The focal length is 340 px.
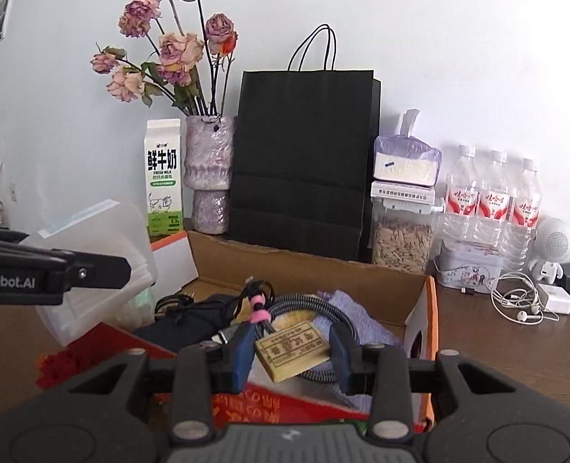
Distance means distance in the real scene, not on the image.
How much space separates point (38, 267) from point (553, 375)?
448 millimetres

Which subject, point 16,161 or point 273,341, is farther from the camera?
point 16,161

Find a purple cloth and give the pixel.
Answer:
(351,309)

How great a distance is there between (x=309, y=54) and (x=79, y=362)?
2.077 feet

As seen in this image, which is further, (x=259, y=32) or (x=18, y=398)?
(x=259, y=32)

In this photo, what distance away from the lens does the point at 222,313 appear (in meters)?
0.323

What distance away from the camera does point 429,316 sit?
0.273 metres

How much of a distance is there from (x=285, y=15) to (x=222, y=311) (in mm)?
604

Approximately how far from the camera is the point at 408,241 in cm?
51.6

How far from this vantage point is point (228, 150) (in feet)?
2.064

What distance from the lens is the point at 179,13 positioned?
2.279ft

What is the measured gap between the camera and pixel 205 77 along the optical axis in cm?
64.2

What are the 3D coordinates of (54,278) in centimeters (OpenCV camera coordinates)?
(-9.0, 1.7, 10.9)

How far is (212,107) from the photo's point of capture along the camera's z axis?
59.9 centimetres

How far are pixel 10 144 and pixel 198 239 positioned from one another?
1.438 m

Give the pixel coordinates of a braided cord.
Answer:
(306,304)

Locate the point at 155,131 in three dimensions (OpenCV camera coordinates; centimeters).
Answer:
(-25.2, -19.6, 61.1)

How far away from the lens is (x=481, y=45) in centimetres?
48.1

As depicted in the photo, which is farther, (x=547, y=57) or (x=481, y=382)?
(x=547, y=57)
